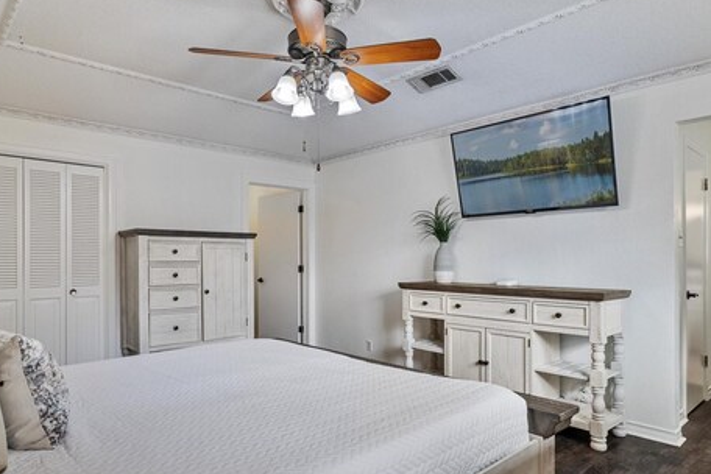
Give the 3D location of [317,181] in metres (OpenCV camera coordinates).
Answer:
(-0.45, -0.64, 5.64)

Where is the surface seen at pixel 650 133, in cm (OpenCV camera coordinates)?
(196, -68, 322)

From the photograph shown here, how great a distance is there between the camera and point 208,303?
415 cm

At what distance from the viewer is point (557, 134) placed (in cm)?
348

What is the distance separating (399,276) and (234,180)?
6.39 feet

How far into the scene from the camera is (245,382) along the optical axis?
201 cm

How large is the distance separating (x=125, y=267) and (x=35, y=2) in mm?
2140

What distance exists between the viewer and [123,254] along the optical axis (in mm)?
4064

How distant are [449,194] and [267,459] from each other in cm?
338

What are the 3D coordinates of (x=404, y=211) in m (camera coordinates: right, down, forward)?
(0.48, -0.25, 4.69)

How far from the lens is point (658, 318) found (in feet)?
10.3

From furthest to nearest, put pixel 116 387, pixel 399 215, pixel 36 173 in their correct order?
pixel 399 215, pixel 36 173, pixel 116 387

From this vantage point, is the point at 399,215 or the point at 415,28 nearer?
the point at 415,28

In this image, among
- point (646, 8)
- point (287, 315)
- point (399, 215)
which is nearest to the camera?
point (646, 8)

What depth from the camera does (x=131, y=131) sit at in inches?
166

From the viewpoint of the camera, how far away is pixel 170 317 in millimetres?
3940

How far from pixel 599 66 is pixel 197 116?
3.15 metres

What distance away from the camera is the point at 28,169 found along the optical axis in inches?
146

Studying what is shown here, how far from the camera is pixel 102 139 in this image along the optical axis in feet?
13.4

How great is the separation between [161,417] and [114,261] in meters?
2.89

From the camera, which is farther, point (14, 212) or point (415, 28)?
point (14, 212)

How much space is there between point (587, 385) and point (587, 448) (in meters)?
0.40

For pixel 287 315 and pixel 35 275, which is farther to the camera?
pixel 287 315
